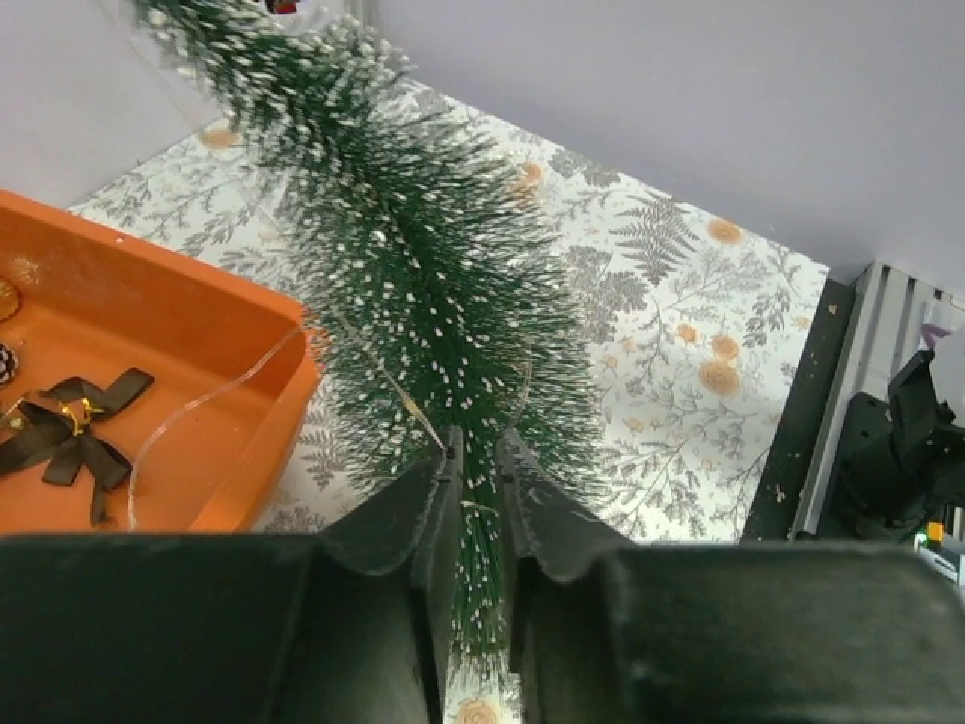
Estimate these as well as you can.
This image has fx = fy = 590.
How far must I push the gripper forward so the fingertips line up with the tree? 5.2 cm
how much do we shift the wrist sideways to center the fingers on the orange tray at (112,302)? left: 29.9 cm
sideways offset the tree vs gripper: left: 1.4 cm
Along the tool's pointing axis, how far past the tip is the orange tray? 26.0 cm
